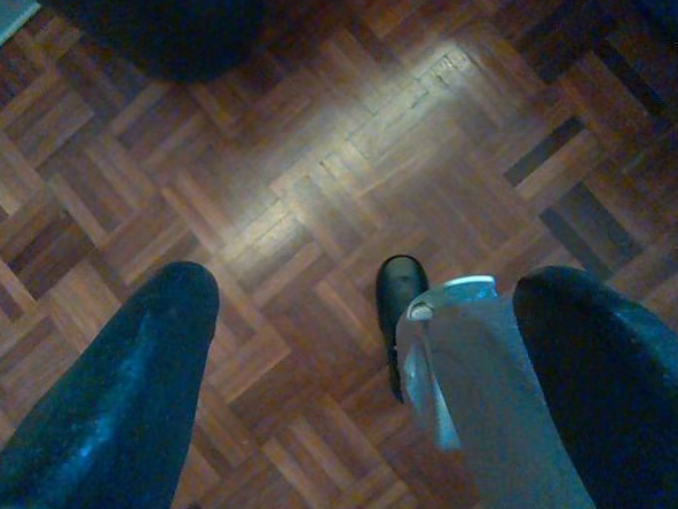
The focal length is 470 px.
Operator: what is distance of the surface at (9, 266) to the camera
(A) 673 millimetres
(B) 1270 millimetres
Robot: A
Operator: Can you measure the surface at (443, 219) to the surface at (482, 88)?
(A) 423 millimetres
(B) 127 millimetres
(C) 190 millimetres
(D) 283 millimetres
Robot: C
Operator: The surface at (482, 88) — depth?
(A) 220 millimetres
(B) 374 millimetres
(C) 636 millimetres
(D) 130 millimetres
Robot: C
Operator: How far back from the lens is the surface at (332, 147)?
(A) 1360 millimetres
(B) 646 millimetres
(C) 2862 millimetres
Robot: B
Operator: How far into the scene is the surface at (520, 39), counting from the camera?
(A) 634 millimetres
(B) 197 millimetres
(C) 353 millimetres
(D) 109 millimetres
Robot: A
